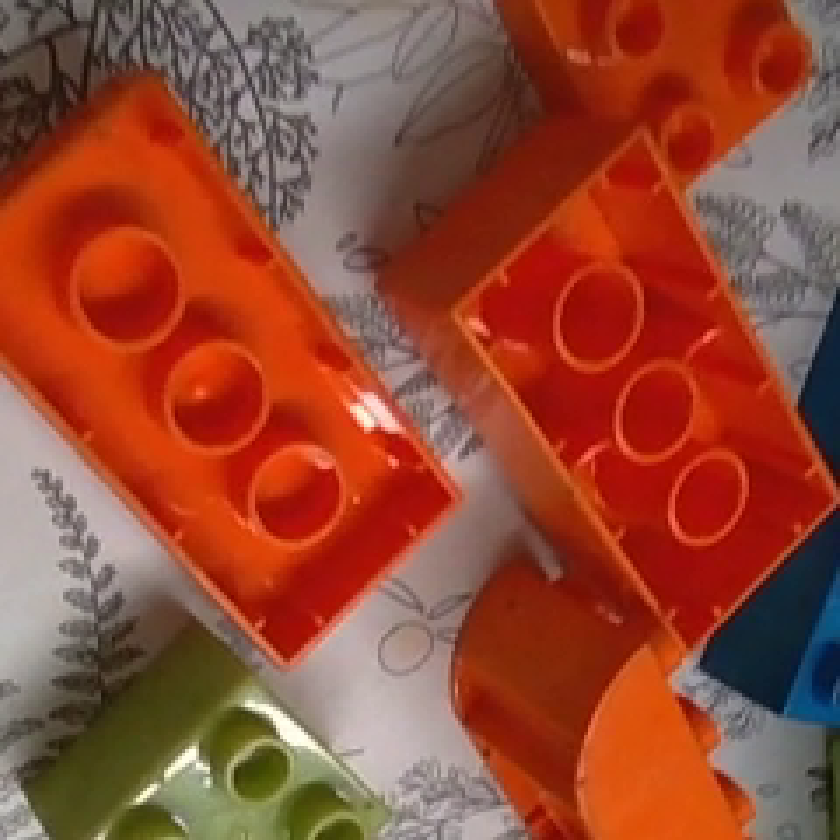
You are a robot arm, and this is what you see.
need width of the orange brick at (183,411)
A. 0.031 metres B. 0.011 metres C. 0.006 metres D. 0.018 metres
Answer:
A
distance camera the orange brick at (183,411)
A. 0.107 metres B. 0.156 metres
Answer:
B
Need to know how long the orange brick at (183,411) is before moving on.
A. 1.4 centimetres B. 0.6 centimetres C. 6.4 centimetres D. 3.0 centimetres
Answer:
C
